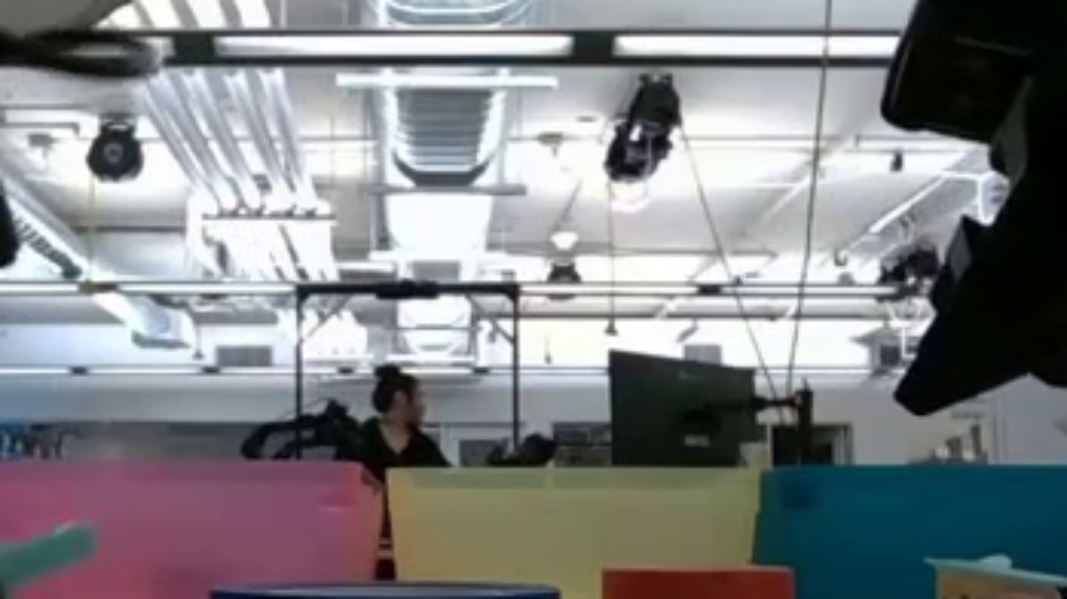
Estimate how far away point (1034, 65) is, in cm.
30.6
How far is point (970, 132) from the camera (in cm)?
34.1
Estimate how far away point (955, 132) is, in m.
0.344
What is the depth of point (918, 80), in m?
0.332
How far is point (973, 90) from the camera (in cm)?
32.5
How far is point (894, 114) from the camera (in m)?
0.350
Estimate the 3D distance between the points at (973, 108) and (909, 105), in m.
0.020
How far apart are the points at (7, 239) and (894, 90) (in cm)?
29.6
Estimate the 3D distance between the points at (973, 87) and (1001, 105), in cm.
1.1
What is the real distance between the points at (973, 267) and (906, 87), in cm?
9.4
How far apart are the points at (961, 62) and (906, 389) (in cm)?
10.7
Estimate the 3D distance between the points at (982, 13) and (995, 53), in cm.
1.3
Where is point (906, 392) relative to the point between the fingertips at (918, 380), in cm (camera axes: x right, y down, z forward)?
0.4, 0.3, 1.5
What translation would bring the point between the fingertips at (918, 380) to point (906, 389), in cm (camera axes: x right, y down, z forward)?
0.4, 0.2, 1.5
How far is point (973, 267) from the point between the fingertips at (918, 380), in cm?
3.6
